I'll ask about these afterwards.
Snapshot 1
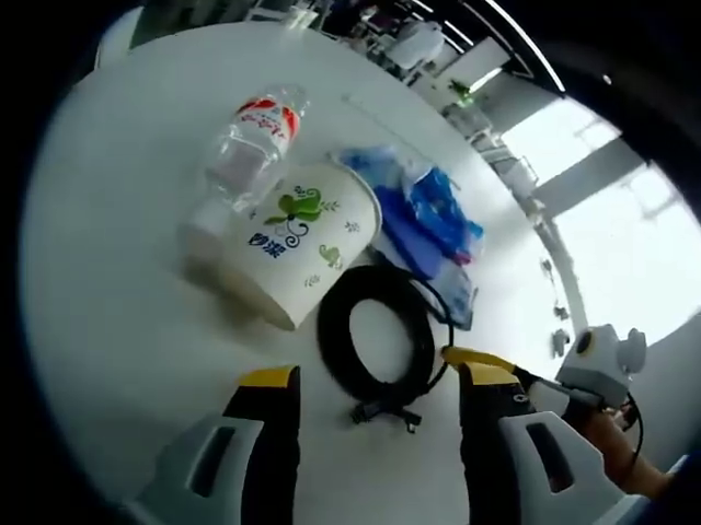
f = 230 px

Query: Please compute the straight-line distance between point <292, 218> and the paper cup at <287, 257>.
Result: 1.9 centimeters
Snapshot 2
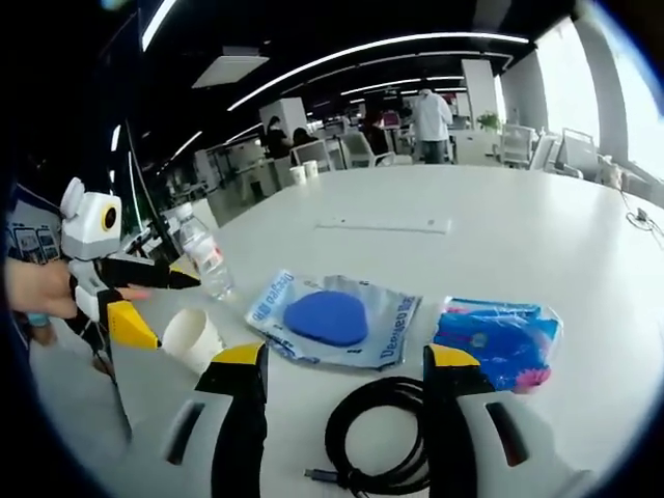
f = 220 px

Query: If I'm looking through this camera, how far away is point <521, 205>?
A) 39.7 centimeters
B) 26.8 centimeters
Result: A
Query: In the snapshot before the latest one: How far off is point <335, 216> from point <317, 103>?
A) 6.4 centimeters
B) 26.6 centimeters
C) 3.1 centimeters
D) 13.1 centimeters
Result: B
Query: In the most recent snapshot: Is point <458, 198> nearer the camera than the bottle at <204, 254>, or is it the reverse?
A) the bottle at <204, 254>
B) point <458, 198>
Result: A
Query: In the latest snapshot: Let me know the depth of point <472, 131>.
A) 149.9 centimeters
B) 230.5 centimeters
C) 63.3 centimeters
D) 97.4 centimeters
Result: B
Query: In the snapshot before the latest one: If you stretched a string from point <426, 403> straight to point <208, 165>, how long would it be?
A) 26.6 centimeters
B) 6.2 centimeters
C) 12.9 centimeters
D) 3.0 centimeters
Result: A
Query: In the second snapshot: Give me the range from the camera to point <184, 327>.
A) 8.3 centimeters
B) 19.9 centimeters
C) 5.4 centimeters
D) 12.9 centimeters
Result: B
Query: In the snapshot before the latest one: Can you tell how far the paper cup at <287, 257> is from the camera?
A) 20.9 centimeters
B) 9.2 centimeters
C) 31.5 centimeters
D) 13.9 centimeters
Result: B
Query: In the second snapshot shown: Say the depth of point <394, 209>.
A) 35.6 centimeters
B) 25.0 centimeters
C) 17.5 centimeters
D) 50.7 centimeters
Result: D
